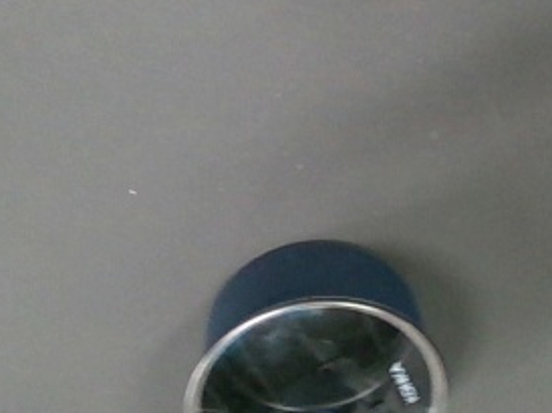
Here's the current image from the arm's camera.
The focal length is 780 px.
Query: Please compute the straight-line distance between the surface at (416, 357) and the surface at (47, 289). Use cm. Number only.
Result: 25.8
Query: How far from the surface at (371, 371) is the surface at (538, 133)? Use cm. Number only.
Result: 19.8
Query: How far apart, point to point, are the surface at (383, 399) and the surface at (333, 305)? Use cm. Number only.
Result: 8.0
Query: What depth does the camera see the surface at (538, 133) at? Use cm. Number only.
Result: 51.9
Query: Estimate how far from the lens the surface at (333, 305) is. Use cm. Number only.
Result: 48.2
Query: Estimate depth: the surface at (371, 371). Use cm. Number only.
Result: 49.8
